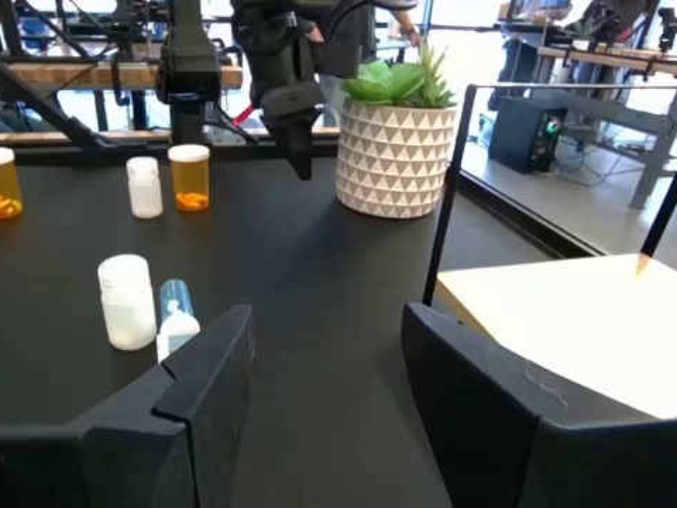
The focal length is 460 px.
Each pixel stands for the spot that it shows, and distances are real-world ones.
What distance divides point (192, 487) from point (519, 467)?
0.045 meters

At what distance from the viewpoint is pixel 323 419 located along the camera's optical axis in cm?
27.5

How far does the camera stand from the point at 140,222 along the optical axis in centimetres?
48.2

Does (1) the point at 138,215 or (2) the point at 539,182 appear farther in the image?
(2) the point at 539,182

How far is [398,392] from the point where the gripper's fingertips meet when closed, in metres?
0.207

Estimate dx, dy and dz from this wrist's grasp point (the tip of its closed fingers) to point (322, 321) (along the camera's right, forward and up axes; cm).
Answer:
(-1.3, 25.0, -3.5)

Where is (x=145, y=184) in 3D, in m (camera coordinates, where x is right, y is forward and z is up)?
(-0.208, 0.474, 0.075)

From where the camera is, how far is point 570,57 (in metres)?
2.753

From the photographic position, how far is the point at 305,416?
27.5 centimetres

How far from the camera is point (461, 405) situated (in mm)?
80

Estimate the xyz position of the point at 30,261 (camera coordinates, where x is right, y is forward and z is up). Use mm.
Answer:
(-283, 392, -7)

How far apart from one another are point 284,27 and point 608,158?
367.3 cm

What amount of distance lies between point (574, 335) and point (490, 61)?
13.315ft

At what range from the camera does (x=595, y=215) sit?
275.0 centimetres

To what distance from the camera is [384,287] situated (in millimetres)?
412

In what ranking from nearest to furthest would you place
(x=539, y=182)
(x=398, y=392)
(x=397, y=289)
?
(x=398, y=392), (x=397, y=289), (x=539, y=182)

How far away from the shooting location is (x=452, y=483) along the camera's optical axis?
8.6 cm

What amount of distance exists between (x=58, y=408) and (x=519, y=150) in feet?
11.399

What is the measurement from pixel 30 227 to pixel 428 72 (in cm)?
45.3

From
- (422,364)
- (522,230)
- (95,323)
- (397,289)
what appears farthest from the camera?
(522,230)

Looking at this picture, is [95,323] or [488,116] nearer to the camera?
[95,323]

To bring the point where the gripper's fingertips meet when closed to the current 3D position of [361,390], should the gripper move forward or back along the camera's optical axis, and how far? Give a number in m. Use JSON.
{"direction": "forward", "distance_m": 0.189}

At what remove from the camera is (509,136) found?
340.5cm

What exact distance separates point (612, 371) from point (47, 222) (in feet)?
1.691

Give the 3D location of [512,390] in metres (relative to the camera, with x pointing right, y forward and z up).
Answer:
(0.025, 0.068, -0.020)

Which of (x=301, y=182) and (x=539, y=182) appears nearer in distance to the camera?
(x=301, y=182)

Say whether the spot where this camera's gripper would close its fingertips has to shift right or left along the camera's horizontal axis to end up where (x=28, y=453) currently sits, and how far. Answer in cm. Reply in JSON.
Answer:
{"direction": "left", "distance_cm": 2.3}
